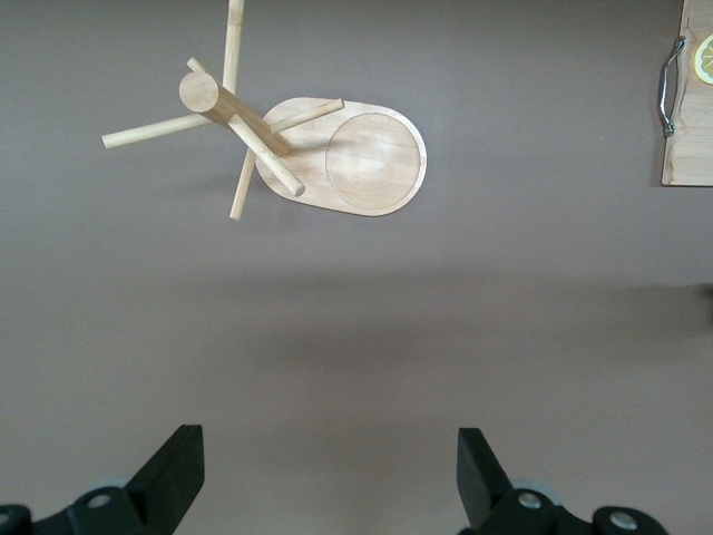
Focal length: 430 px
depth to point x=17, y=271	56.8 centimeters
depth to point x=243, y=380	59.9 centimeters
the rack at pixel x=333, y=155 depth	53.8 centimeters
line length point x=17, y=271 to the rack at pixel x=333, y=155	44.7 centimeters
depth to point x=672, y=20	52.7 centimeters
